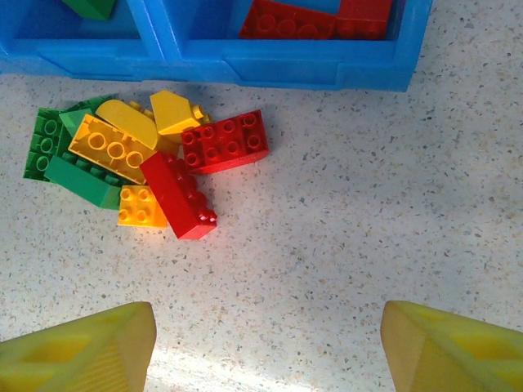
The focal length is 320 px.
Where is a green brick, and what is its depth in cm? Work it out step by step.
Position in the image: (51, 139)
Edges: (41, 180), (58, 110)
Apparent size = sqrt((58 - 41)**2 + (180 - 110)**2) = 72 px
Actual size ~ 6.1 cm
Depth = focal length * actual size / apparent size = 320 * 6.1 / 72 = 27.1 cm
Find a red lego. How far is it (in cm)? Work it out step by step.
Position in the image: (173, 187)
Edges: (156, 154), (202, 236)
Apparent size = sqrt((202 - 156)**2 + (236 - 154)**2) = 94 px
Actual size ~ 6.7 cm
Depth = focal length * actual size / apparent size = 320 * 6.7 / 94 = 22.8 cm
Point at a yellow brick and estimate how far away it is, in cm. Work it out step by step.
Position in the image: (140, 210)
Edges: (142, 226), (144, 186)
Apparent size = sqrt((144 - 142)**2 + (226 - 186)**2) = 40 px
Actual size ~ 3.0 cm
Depth = focal length * actual size / apparent size = 320 * 3.0 / 40 = 24.0 cm
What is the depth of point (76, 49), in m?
0.229
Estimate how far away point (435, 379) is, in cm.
6.6
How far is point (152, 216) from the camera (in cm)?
23.9
